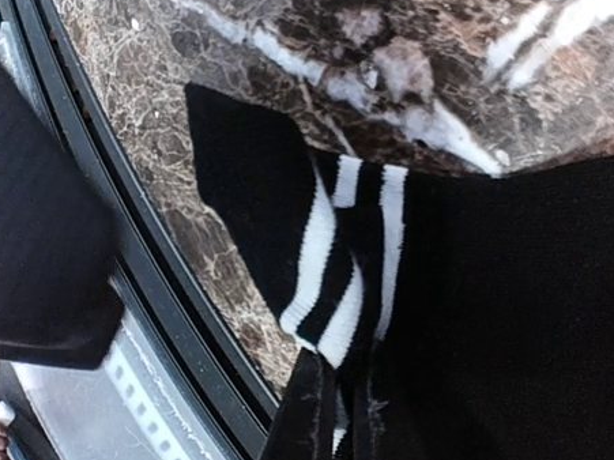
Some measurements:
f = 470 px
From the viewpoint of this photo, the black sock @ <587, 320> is 70 mm away.
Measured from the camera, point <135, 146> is 158 mm away.
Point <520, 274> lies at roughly 78 mm from the camera.
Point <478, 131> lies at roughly 79 mm from the camera.
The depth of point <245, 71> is 113 mm.
